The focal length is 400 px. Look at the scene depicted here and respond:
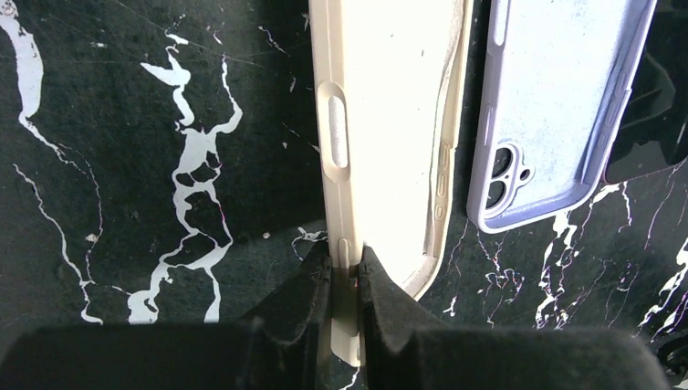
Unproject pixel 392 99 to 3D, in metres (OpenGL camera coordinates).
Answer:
(0.016, 0.032, -0.133)

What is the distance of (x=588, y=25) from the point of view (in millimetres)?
162

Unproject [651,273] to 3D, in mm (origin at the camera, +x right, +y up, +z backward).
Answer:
(235, -60, -292)

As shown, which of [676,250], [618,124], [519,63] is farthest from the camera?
[676,250]

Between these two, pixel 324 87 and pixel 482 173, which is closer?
pixel 324 87

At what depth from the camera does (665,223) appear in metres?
0.265

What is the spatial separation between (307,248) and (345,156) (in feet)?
0.249

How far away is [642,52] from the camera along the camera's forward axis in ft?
0.577

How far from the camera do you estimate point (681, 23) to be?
0.176 metres

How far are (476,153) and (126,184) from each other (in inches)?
5.45

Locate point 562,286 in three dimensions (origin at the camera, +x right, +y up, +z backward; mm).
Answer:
(146, -61, -258)

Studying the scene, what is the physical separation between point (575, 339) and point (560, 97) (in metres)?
0.171

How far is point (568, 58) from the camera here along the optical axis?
166 millimetres

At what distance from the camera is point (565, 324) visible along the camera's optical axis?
0.931ft

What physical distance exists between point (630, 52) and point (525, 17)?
0.063 meters

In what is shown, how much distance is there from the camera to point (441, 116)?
0.151 meters

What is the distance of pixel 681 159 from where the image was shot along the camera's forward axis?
227 mm

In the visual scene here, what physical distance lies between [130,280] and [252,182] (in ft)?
0.198

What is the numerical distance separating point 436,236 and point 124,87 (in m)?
0.135

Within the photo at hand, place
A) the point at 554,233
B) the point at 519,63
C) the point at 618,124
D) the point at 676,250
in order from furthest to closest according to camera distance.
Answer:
the point at 676,250 > the point at 554,233 > the point at 618,124 > the point at 519,63

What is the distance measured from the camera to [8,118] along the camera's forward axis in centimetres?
11.4

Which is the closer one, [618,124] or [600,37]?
[600,37]

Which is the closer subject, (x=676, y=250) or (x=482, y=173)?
(x=482, y=173)
